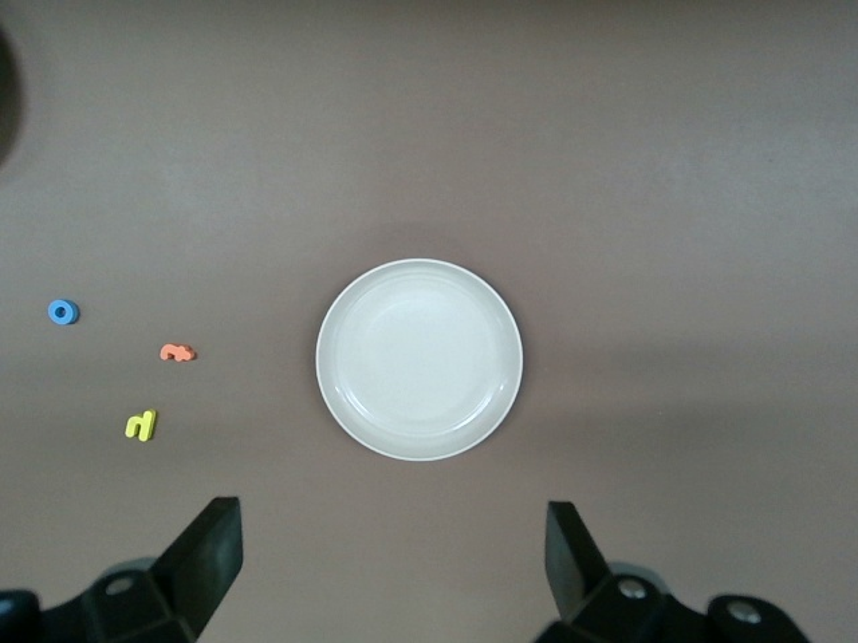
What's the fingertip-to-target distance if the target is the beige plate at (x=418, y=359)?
Distance is 14.0 in.
